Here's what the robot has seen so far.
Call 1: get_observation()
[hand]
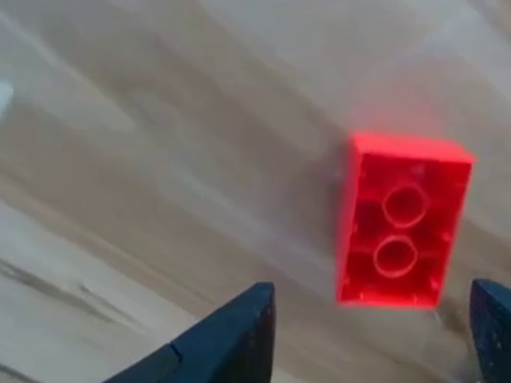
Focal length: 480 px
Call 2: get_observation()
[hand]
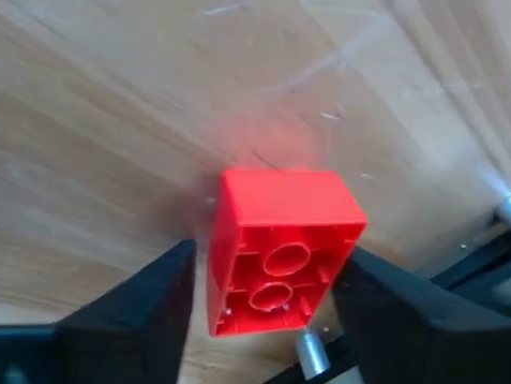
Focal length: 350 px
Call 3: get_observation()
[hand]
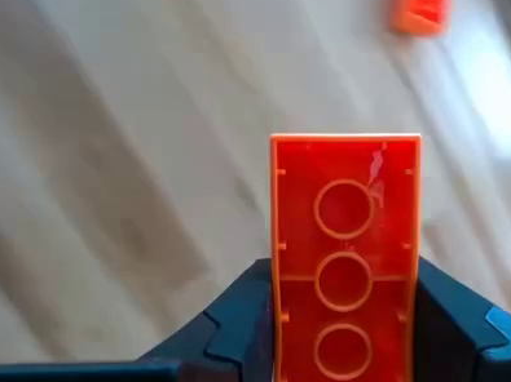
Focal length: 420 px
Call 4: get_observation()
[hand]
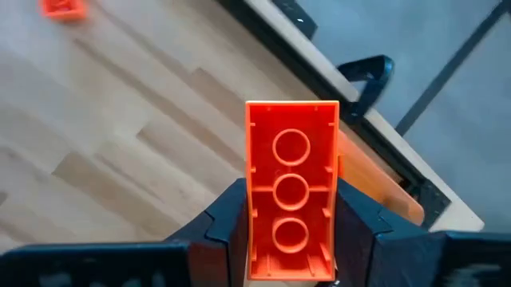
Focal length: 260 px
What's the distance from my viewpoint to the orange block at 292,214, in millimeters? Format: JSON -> {"value_mm": 91}
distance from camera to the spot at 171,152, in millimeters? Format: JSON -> {"value_mm": 320}
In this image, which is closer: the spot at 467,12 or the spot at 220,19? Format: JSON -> {"value": "spot at 220,19"}
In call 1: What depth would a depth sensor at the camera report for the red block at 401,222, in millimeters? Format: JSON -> {"value_mm": 132}
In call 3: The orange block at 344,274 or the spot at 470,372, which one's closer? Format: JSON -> {"value": "spot at 470,372"}
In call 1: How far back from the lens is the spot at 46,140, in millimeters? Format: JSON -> {"value_mm": 155}
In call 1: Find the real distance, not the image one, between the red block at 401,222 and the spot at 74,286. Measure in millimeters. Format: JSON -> {"value_mm": 111}
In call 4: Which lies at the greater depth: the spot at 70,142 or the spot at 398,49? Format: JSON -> {"value": "spot at 398,49"}
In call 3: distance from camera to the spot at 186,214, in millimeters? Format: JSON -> {"value_mm": 237}
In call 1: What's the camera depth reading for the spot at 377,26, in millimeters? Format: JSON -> {"value_mm": 139}
